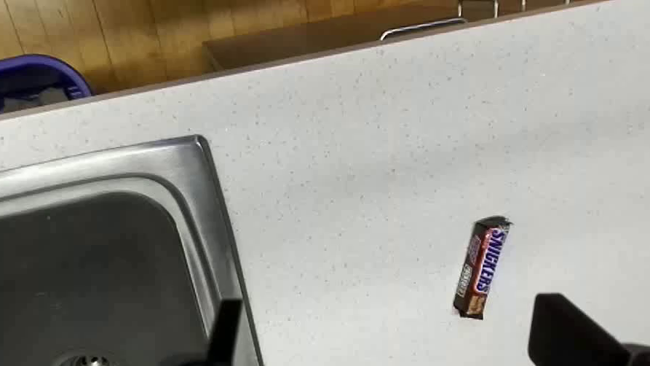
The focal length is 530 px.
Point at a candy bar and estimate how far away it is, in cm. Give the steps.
Position in the image: (482, 268)
Edge pixels: (464, 316), (495, 216)
Span in the image = sqrt((495 - 464)^2 + (316 - 216)^2) = 105 px
Physical span ≈ 12.0 cm
Distance from the camera = focal length * physical span / span in the image = 530 * 12.0 / 105 = 60.6 cm
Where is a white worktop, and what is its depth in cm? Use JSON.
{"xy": [342, 219], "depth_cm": 53.3}
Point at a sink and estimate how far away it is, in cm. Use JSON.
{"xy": [210, 240], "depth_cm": 51.0}
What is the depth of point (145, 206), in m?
0.506
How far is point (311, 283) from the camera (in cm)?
55.7
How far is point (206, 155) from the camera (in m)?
0.474
